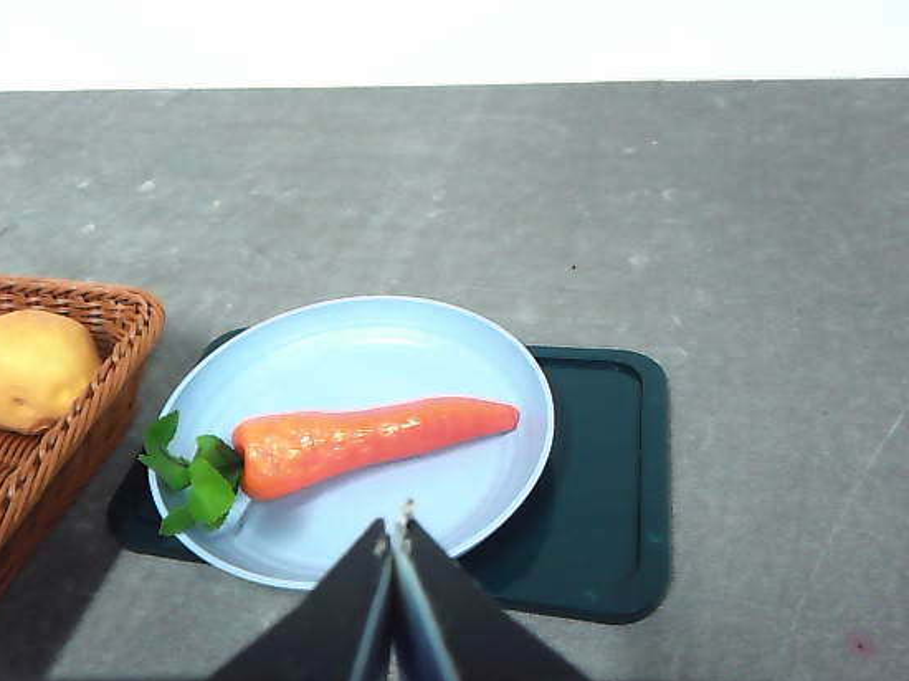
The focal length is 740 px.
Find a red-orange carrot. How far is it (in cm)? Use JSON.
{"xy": [372, 440], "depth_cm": 35.0}
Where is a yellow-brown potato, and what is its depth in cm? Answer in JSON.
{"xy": [22, 369], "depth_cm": 37.5}
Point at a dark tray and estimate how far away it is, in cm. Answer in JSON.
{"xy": [604, 498], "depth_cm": 34.6}
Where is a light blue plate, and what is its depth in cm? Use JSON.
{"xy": [349, 354], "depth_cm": 42.4}
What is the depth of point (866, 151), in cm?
54.4
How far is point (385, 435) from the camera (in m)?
0.35
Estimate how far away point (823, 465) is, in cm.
34.9
